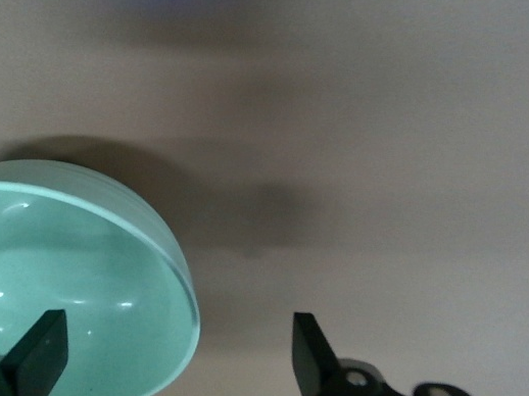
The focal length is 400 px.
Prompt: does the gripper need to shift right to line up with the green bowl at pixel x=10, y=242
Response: No

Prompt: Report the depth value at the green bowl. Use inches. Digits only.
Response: 7.6

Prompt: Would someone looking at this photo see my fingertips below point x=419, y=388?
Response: No

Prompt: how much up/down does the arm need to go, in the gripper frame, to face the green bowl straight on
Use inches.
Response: up: 1.0

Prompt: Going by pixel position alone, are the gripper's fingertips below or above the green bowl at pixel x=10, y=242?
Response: Below

